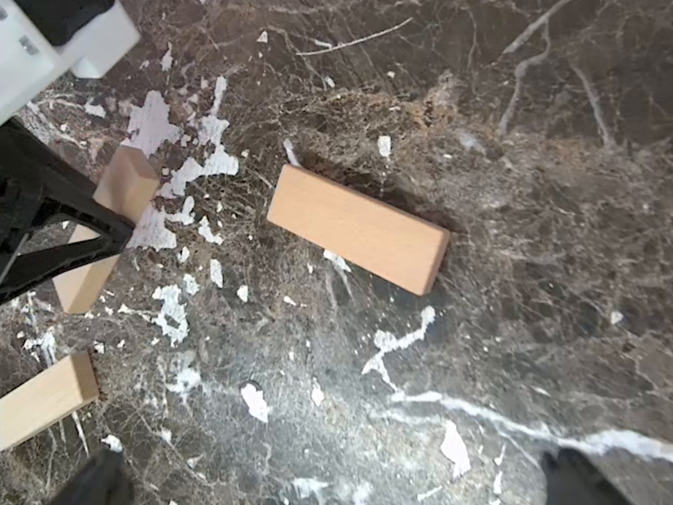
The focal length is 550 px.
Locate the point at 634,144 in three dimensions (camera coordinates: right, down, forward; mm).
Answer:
(122, -42, 223)

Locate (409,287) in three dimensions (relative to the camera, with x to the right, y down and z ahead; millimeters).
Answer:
(33, 13, 254)

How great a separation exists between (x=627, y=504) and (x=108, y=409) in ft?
1.104

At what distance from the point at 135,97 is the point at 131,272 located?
0.339 feet

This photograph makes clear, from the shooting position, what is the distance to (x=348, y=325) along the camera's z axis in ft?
0.932

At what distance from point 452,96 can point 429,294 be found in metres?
0.088

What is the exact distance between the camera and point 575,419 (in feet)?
0.789

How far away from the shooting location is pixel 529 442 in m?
0.249

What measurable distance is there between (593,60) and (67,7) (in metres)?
0.212

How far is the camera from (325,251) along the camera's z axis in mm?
288

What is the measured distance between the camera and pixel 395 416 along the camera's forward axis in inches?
10.86

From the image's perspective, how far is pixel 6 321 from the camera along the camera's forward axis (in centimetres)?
40.6

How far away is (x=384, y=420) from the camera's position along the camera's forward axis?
0.278 meters

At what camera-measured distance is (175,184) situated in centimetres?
33.1

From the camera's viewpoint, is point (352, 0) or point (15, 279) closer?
point (15, 279)

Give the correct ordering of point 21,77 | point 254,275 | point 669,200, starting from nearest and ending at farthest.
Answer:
1. point 21,77
2. point 669,200
3. point 254,275

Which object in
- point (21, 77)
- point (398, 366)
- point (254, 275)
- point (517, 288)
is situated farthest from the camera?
point (254, 275)

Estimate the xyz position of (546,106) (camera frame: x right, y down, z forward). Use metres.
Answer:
(0.092, -0.061, 0.236)

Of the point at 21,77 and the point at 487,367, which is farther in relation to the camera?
the point at 487,367

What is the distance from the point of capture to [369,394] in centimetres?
28.1

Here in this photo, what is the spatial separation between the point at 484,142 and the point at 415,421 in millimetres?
125

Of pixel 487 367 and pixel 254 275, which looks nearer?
pixel 487 367
